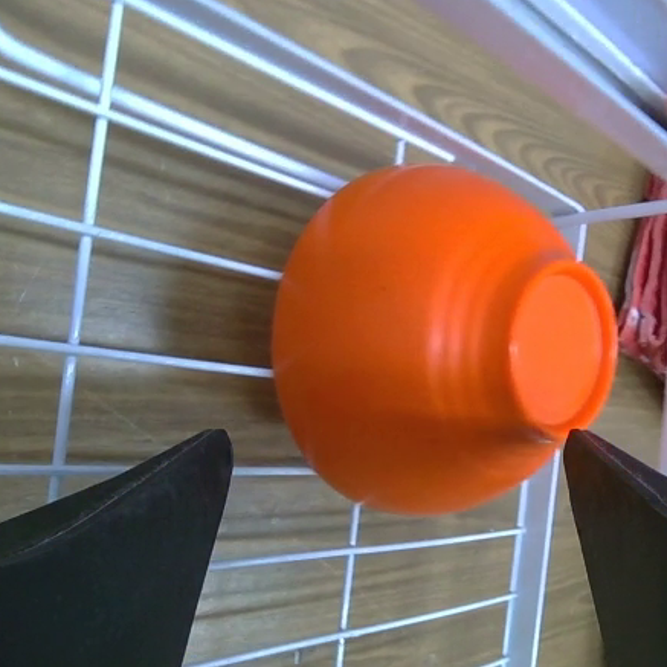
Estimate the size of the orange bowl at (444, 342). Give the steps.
Actual span ~ 9.4 cm
Edge pixels: (318, 212), (536, 467)
Apparent span = sqrt((536 - 318)**2 + (467 - 212)**2) = 335 px
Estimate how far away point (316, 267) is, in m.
0.154
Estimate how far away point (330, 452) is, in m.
0.160
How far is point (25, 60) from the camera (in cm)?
14.7
